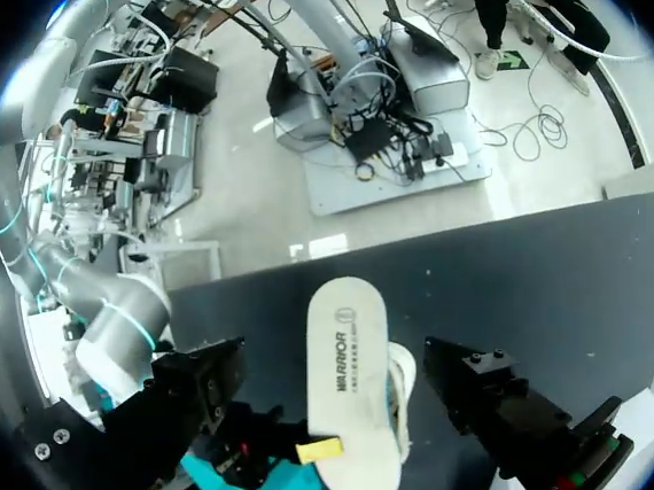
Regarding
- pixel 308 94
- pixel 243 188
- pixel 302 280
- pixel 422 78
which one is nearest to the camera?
pixel 302 280

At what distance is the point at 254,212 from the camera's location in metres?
1.36

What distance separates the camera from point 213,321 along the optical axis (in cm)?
46.3

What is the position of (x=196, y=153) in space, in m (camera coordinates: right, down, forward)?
(-1.050, -0.752, 1.665)

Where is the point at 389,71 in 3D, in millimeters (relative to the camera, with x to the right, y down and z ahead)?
(236, -680, 749)

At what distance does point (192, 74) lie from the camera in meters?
1.34

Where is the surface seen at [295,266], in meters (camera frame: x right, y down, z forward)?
(-0.048, 0.033, 0.365)

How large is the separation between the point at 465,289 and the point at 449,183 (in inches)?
28.37

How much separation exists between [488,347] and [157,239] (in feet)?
8.42

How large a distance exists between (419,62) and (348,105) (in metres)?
0.34

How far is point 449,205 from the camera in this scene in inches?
35.75

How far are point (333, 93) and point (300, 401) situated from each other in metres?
0.90

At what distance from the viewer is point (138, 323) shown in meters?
0.23

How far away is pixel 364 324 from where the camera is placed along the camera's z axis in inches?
7.07

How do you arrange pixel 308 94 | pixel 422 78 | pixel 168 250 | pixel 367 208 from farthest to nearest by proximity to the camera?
1. pixel 168 250
2. pixel 367 208
3. pixel 308 94
4. pixel 422 78

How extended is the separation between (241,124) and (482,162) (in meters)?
1.44

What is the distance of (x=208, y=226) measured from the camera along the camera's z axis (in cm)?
156.3

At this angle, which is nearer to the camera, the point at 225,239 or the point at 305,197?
the point at 305,197

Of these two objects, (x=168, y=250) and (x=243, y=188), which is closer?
(x=168, y=250)

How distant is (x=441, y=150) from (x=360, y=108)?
0.38 m

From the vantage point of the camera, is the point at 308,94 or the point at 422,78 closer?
the point at 422,78

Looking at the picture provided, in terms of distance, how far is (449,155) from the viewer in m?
0.79

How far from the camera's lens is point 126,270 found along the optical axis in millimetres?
898
